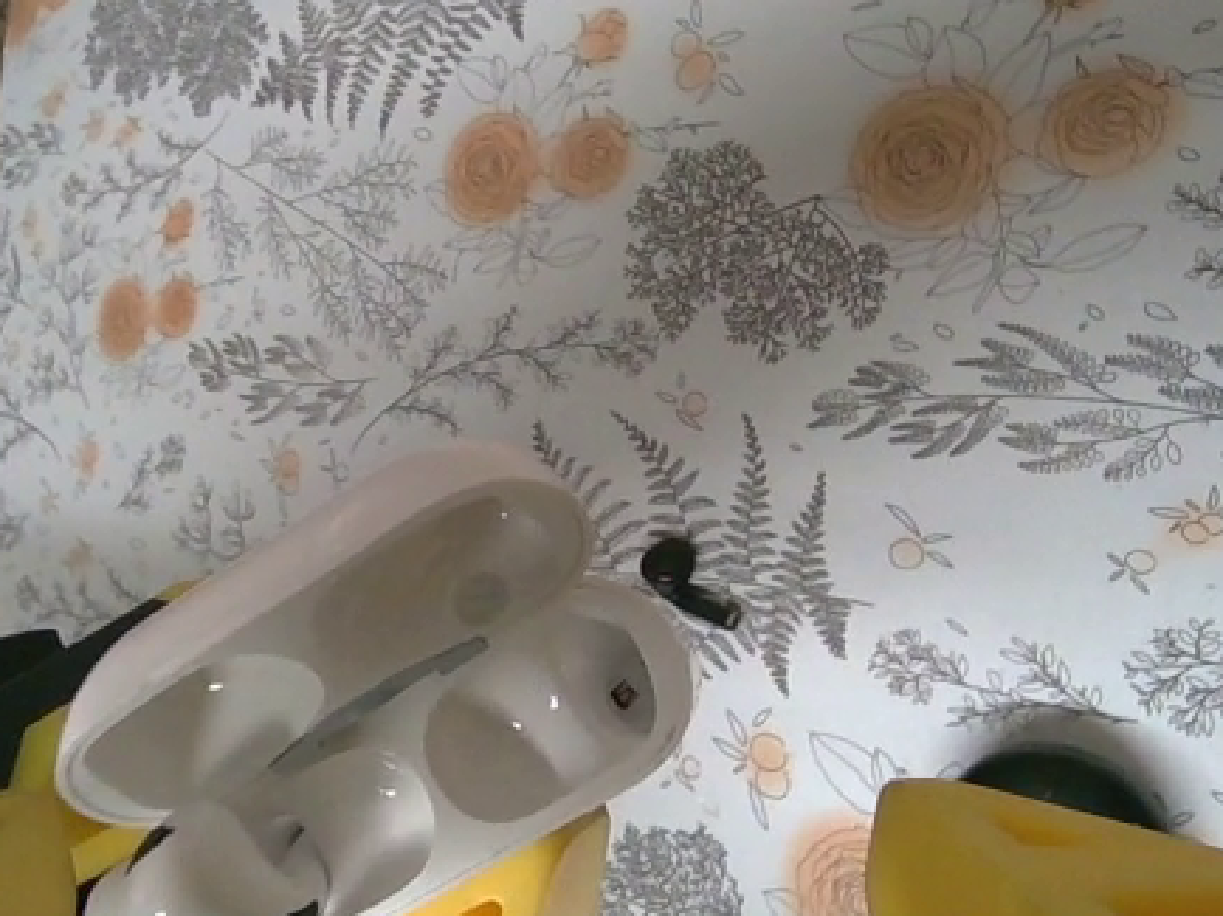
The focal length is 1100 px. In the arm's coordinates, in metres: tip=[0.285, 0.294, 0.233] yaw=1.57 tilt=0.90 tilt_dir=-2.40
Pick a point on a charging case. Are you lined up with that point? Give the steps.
Charging case: pixel (393, 686)
Where the gripper would land if lowered vertically: (613, 798)
Error right in the picture ≈ -0.018 m
Error up in the picture ≈ 0.011 m
Picture right, in the arm's axes = (cos(yaw), sin(yaw)) = (cos(1.57), sin(1.57)) = (0.001, 1.000)
Picture up, in the arm's axes = (-sin(yaw), cos(yaw)) = (-1.000, 0.001)
Move = error right × picture right + error up × picture up = -0.018 × (0.001, 1.000) + 0.011 × (-1.000, 0.001) = (-0.011, -0.018) m
New position = tip + move = (0.285, 0.294) + (-0.011, -0.018) = (0.274, 0.276) m
Distance to move = √((-0.011)² + (-0.018)²) = 0.021 m
Lined up (within 0.02 m)? 0.021 ≥ 0.02, so no
